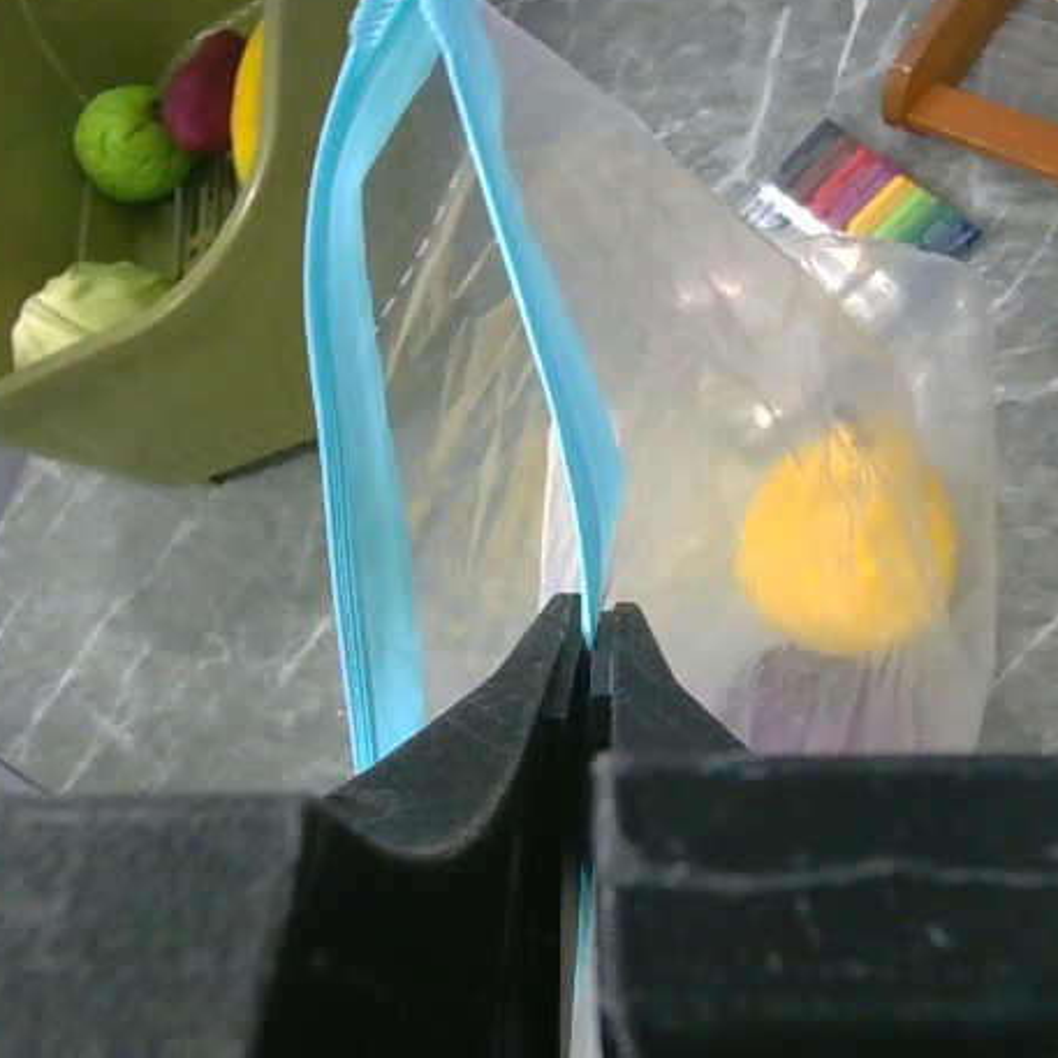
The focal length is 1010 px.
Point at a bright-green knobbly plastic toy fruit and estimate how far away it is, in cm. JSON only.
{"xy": [135, 165], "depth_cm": 62.5}
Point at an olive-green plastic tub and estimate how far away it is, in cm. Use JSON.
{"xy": [170, 399], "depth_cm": 46.1}
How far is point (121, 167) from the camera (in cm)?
62.3
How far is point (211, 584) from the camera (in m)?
0.582
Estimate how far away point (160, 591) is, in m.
0.599
